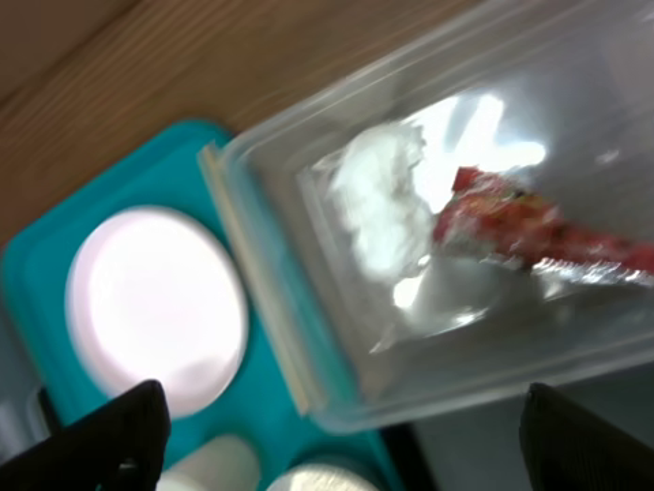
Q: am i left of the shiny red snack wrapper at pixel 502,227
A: yes
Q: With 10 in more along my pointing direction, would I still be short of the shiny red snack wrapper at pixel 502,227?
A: no
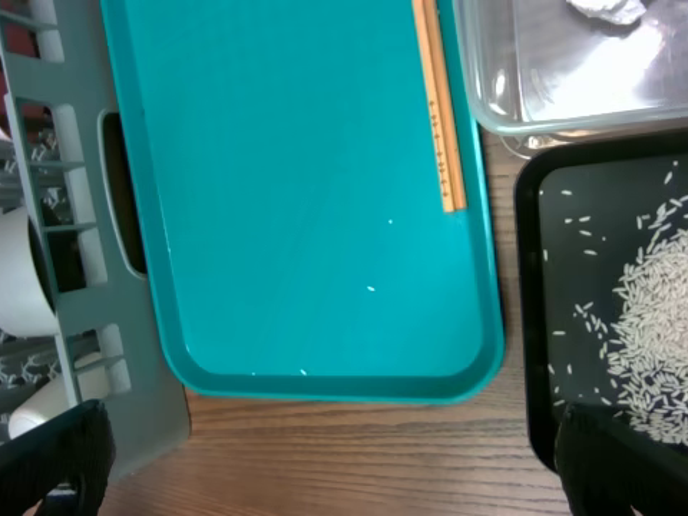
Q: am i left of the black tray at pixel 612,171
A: yes
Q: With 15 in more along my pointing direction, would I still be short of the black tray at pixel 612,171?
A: no
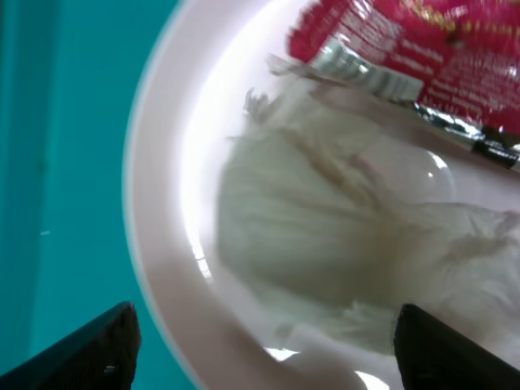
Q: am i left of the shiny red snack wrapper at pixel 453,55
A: yes
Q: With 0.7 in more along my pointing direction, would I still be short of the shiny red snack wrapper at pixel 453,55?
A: yes
